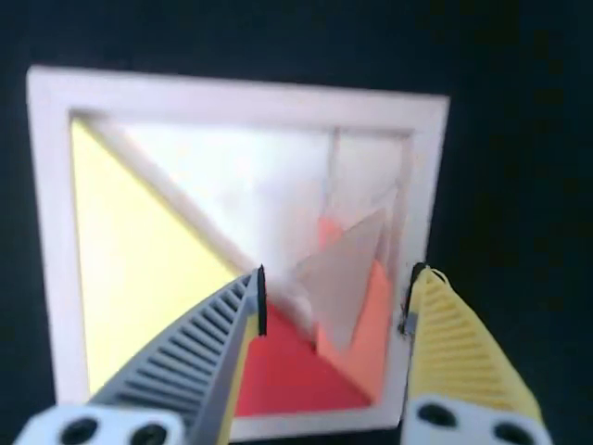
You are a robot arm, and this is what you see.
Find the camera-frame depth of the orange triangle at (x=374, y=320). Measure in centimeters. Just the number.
14.8
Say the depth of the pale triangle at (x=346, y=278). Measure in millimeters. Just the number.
144
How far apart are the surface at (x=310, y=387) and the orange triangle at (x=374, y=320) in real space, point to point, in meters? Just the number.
0.033
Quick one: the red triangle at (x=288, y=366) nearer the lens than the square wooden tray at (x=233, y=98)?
No.
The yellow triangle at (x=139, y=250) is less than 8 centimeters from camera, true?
No.
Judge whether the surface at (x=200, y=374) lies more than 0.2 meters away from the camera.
No.
